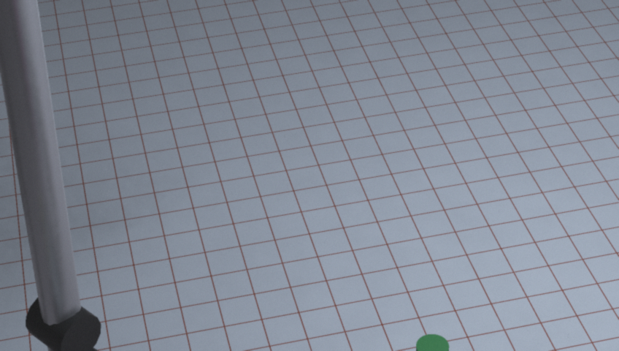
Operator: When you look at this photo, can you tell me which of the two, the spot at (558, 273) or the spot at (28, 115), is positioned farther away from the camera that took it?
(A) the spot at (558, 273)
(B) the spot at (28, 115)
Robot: A
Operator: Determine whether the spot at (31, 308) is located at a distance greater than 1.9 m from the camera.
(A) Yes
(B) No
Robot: B
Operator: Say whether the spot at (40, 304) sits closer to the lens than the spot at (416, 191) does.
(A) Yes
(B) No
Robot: A
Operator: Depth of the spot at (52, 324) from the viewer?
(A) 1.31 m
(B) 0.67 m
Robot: A
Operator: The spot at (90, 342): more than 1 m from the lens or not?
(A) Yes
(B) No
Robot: A
